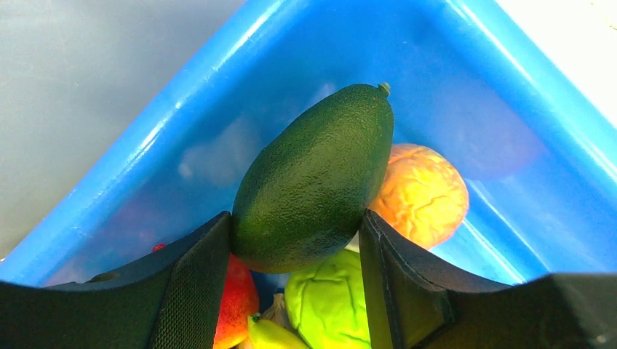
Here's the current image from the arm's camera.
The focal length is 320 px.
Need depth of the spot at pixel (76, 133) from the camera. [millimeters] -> Around 159 mm.
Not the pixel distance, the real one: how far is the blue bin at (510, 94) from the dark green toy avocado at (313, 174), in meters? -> Around 0.072 m.
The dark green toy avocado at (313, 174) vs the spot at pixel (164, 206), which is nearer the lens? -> The dark green toy avocado at (313, 174).
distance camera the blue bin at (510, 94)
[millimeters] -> Around 103 mm.
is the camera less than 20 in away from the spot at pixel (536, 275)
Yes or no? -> Yes.
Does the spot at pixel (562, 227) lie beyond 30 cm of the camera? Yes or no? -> No.
